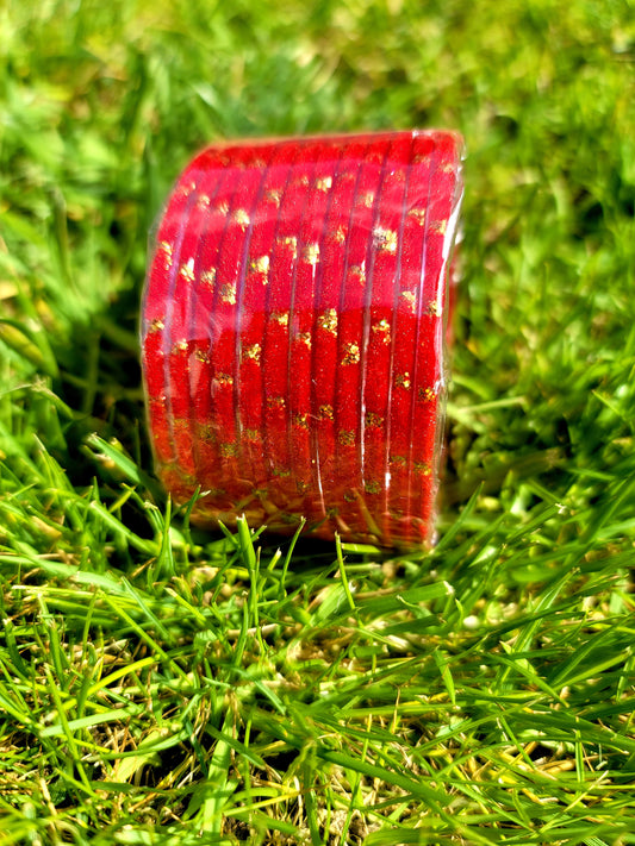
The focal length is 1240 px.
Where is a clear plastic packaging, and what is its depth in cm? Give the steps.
Position in the image: (306, 331)
Edges: (285, 531), (324, 138)
Size in the image = √((324 − 285)² + (531 − 138)²) = 395 px
Actual size ≈ 6.5 cm
Depth = focal length × actual size / size in the image = 1240 × 6.5 / 395 = 20.4 cm
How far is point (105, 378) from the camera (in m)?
0.25
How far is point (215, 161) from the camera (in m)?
0.22
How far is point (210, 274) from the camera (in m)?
0.20
